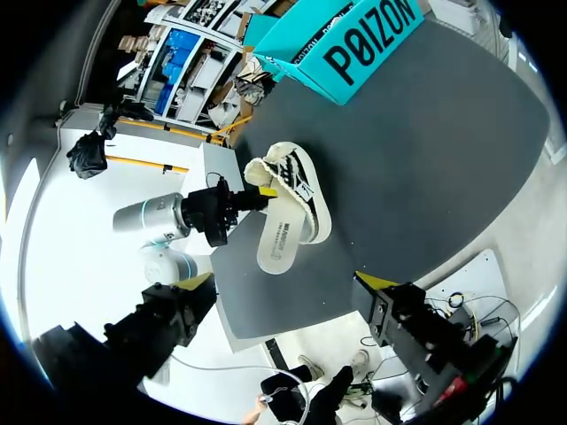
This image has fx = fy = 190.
| pixel [399, 231] vs the shoe near [300, 200] nearer | Pixel [399, 231] |
| viewer distance to pixel [152, 147] | 168.1 cm |
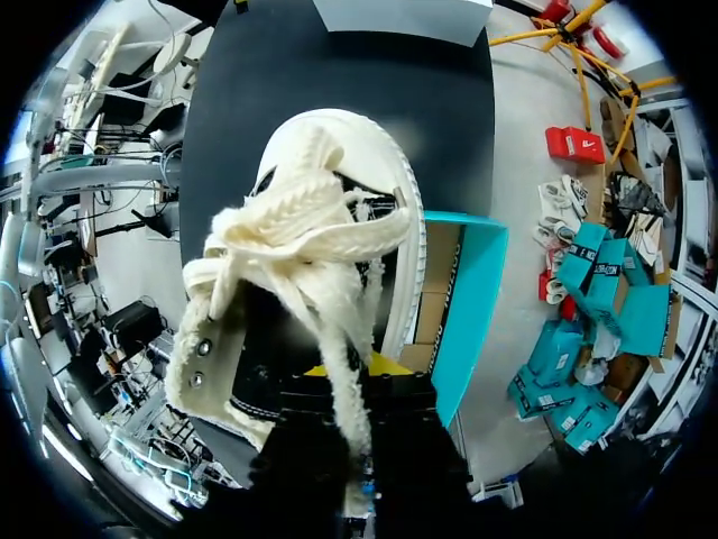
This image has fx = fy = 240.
| the teal shoebox near [465, 303] vs the black-and-cream shoe near [327, 213] nearer | The black-and-cream shoe |
| viewer distance to pixel [337, 231] | 8.0 cm |
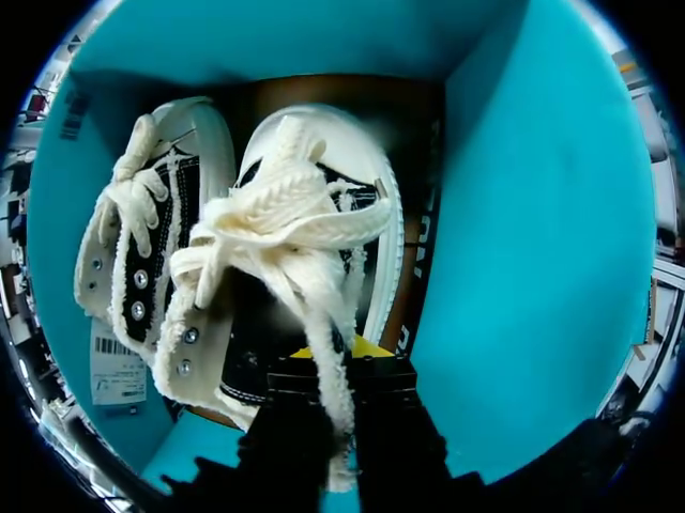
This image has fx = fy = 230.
| the box wall near [535, 214] vs pixel [163, 288] nearer | The box wall near [535, 214] |
| viewer distance to pixel [207, 164] | 12.5 cm |
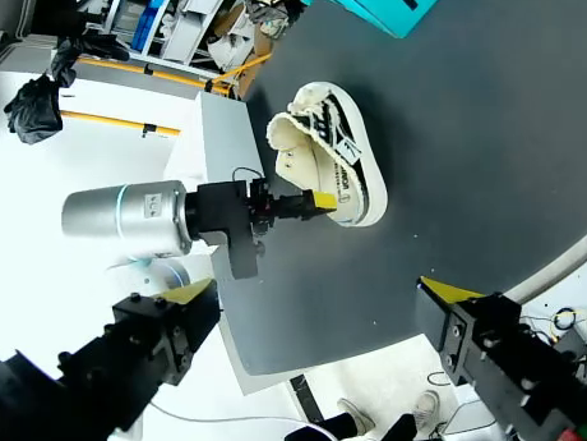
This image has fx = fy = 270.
| pixel [263, 309] vs pixel [451, 30] nearer | Pixel [451, 30] |
| viewer distance to the shoe near [324, 147] | 33.6 cm |
